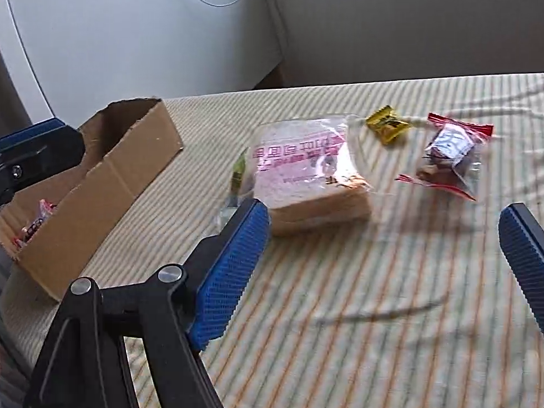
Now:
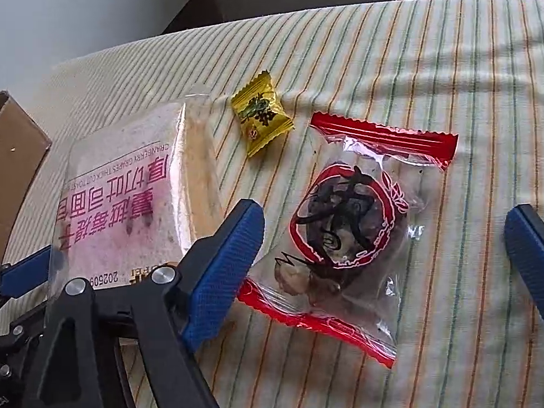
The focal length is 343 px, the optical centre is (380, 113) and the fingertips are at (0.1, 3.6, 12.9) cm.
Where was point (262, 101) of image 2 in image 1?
[392, 117]
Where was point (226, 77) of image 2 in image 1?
[356, 111]
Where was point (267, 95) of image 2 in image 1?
[392, 116]
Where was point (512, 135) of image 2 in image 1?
[520, 131]
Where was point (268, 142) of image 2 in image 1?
[395, 136]
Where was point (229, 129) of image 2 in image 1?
[367, 132]
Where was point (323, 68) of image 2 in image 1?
[420, 106]
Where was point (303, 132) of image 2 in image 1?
[414, 133]
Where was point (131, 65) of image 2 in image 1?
[268, 102]
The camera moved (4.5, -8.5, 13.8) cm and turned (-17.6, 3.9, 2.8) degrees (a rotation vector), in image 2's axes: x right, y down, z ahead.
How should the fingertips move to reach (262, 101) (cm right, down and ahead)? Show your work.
Same point in image 1: (392, 117)
Lens distortion: small
Corrected for the turn = (392, 117) rotated by (17.6, -3.9, -2.8) degrees = (366, 9)
Parallax in x = 366 − 262 = 104 px
Pixels from centre = 366 − 380 = -14 px
Depth = (focal length × move right − pixels from centre × move ahead) / parallax = (343 × 4.5 − (-14) × 13.8) / 104 = (1543.5 − (-193.2)) / 104 = 1736.7 / 104 = 16.7 cm
Right of the camera ≈ -5.9 cm
Down from the camera ≈ -0.6 cm
From the fingertips = (right, down, depth) − fingertips = (-5.9, -0.6, 16.7) − (0.1, 3.6, 12.9) = (-6.0, -4.2, 3.8) cm
Between the fingers? no
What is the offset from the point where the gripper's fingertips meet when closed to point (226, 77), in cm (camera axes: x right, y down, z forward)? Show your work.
Same point in image 1: (356, 111)
Lens distortion: too large to triangulate
Depth ≈ 19.4 cm
Right of the camera ≈ -9.4 cm
Down from the camera ≈ -2.2 cm
From the fingertips = (right, down, depth) − fingertips = (-9.4, -2.2, 19.4) − (0.1, 3.6, 12.9) = (-9.5, -5.8, 6.5) cm
Between the fingers? no
